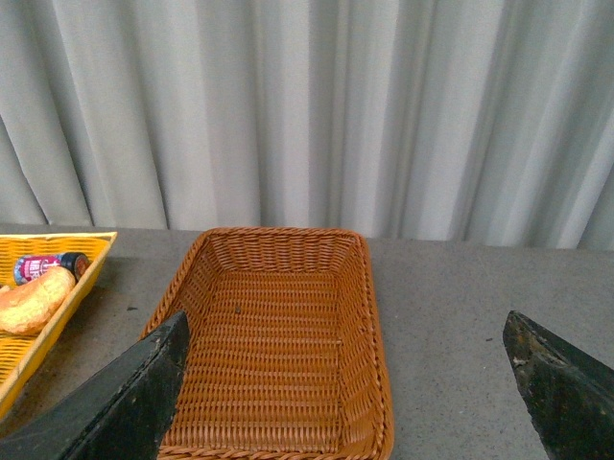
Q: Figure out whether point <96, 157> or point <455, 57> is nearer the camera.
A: Point <455, 57>
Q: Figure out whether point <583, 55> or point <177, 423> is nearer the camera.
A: Point <177, 423>
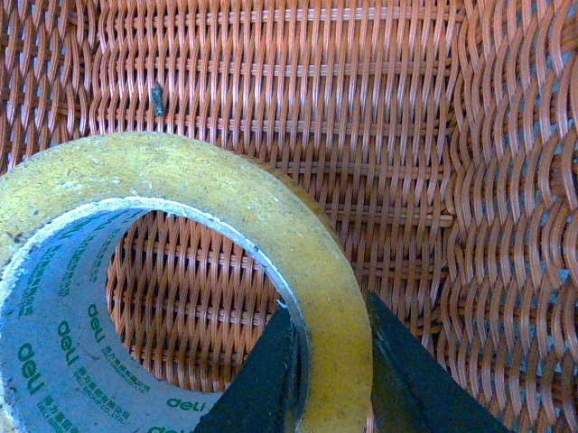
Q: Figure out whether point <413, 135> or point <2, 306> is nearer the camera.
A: Point <2, 306>
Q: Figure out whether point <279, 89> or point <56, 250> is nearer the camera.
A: Point <56, 250>
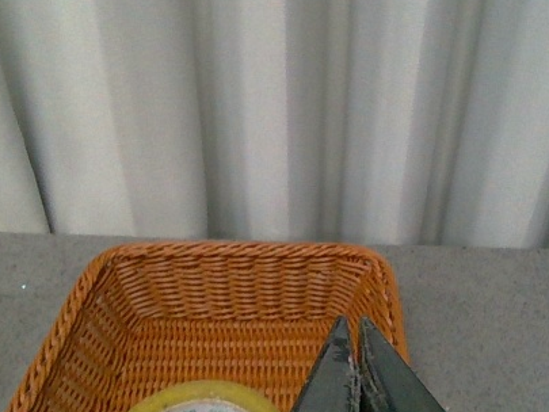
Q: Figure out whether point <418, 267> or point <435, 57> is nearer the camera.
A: Point <435, 57>
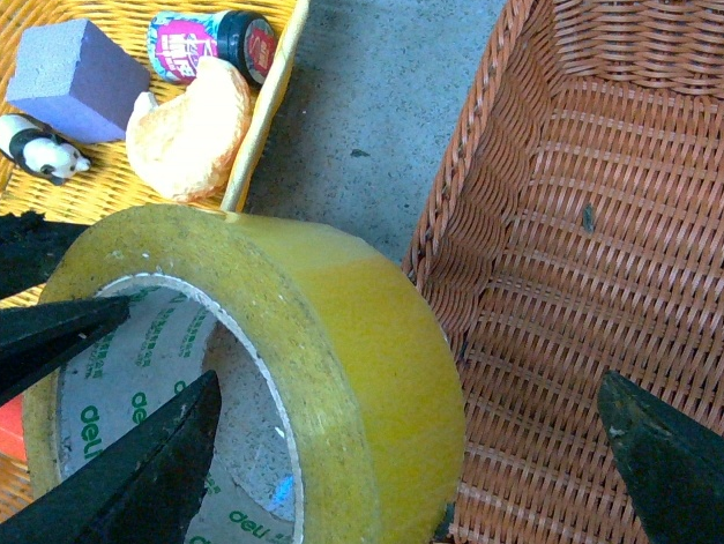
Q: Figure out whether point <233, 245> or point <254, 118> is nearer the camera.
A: Point <233, 245>
